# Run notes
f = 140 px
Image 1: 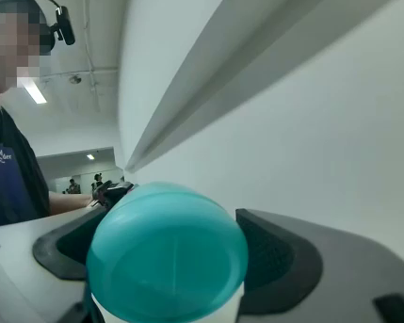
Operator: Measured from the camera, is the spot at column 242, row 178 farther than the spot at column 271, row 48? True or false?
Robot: True
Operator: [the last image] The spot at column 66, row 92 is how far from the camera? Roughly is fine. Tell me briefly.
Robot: Somewhere near 183 cm.
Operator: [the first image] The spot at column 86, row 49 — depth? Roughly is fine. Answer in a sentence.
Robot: It's about 108 cm away.
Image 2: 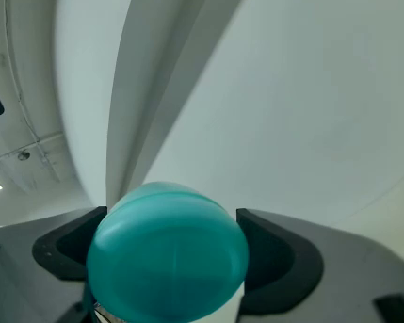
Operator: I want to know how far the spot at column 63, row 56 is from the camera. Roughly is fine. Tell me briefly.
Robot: Roughly 46 cm.
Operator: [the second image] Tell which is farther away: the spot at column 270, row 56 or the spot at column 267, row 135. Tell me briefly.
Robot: Farther: the spot at column 267, row 135
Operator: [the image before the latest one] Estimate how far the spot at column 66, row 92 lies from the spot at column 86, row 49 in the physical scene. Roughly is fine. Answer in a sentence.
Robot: I'd say 151 cm.
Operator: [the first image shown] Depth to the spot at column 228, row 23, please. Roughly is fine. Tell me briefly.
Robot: Looks like 24 cm.
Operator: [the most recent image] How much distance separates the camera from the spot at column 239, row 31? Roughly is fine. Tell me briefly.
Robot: Somewhere near 23 cm.
